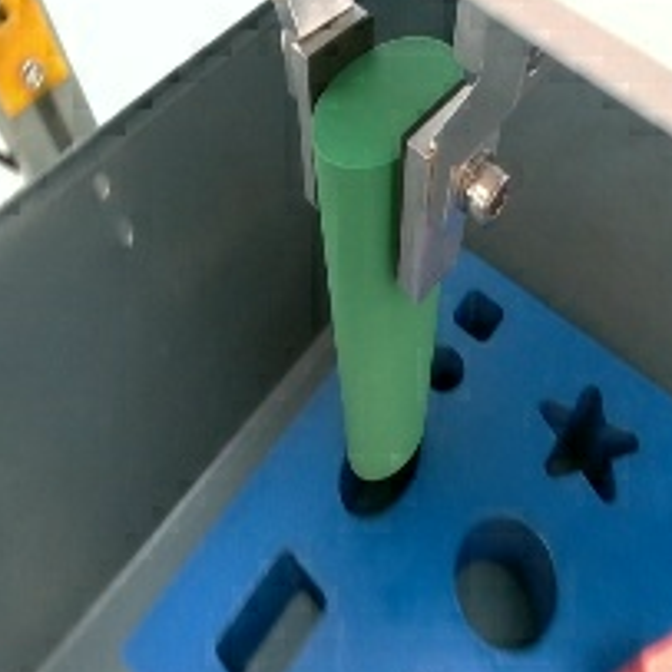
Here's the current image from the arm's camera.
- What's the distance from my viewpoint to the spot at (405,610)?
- 21.4 centimeters
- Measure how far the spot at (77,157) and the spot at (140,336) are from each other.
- 7.0 centimeters
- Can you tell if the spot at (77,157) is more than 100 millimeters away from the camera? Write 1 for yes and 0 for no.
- 1
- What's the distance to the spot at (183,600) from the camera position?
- 22.6 centimeters
